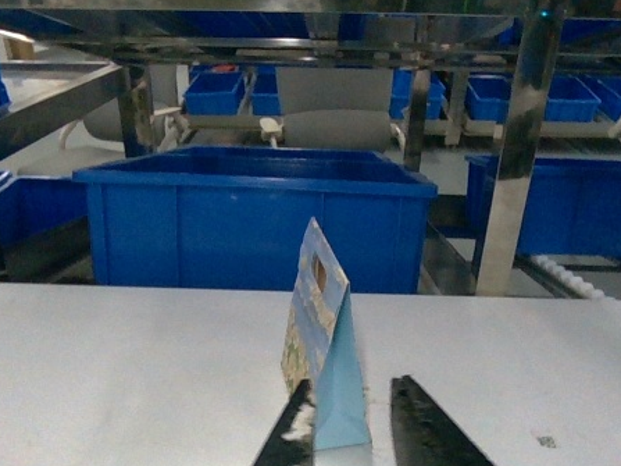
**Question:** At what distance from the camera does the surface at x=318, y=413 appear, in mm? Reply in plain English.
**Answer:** That's 430 mm.

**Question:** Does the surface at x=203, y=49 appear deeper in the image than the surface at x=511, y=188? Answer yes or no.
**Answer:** Yes

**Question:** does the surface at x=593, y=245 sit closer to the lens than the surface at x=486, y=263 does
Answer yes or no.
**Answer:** No

